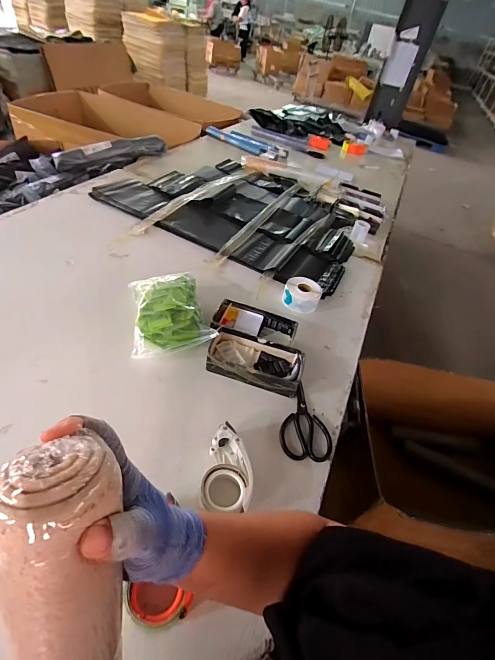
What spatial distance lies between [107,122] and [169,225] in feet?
4.833

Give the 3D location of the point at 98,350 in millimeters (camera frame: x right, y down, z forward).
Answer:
(-335, 47, 769)

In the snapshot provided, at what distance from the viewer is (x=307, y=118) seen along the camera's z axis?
236.7 centimetres

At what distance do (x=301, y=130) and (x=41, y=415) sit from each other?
222.4cm

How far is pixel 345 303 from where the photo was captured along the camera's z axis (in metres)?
1.056

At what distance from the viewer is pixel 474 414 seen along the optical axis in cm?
137.5

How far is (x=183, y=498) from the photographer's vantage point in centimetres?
58.1

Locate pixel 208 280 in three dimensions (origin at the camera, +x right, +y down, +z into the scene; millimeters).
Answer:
(-119, -149, 1035)

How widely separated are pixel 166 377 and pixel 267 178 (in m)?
1.253

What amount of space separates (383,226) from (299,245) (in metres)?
0.462

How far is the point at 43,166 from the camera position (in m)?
1.435

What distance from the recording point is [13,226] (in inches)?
41.39

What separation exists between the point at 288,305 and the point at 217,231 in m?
0.424

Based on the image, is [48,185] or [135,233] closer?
[135,233]

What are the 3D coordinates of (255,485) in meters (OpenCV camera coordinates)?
(0.015, 0.290, 0.640)

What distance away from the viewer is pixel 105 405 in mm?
704

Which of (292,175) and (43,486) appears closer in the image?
(43,486)

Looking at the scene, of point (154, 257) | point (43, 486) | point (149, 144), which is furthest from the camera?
point (149, 144)

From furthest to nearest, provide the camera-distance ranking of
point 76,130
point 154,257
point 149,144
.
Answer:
point 76,130
point 149,144
point 154,257

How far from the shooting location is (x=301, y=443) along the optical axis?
700 mm

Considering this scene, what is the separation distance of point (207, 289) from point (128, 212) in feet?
1.518

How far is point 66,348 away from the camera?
76.5cm

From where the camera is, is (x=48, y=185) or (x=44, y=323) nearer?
(x=44, y=323)
